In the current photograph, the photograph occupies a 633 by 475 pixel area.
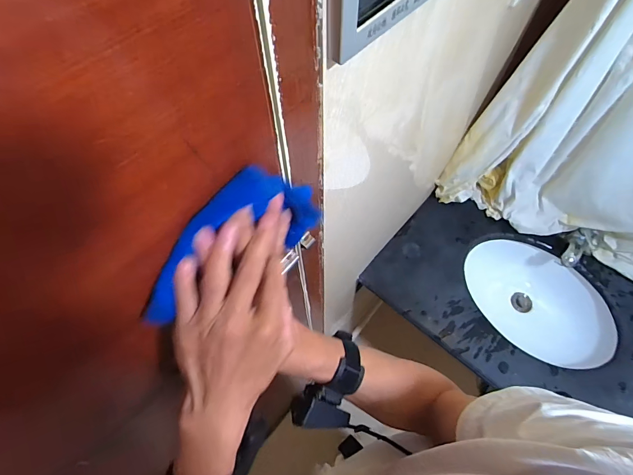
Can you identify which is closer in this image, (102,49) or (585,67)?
(102,49)

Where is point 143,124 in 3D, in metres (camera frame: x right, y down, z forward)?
(-0.089, -0.058, 0.189)

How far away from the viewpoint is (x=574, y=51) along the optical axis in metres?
0.618

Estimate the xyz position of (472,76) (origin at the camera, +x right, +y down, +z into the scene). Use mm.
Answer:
(370, -381, 822)

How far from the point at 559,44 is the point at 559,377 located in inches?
29.16

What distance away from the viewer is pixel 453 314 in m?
0.923

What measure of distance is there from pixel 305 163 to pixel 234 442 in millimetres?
262

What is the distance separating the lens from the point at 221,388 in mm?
300

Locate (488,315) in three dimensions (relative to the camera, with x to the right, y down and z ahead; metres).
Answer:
(0.593, 0.269, 1.192)

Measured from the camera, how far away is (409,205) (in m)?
1.131

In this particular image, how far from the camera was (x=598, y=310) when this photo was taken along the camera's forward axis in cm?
98.0

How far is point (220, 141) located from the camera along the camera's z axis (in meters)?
0.242

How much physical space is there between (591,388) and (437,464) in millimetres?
723

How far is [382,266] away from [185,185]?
788 mm

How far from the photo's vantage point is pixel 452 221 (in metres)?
1.040

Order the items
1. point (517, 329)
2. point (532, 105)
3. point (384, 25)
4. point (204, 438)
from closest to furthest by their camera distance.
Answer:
point (384, 25) < point (204, 438) < point (532, 105) < point (517, 329)

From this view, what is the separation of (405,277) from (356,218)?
0.380 m

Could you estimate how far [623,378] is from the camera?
786mm

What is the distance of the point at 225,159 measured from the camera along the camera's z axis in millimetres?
257

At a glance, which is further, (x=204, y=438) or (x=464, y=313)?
(x=464, y=313)

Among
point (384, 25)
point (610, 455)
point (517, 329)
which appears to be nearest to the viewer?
point (610, 455)

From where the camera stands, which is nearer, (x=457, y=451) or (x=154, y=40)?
(x=154, y=40)

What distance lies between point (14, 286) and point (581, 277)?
1.219 metres
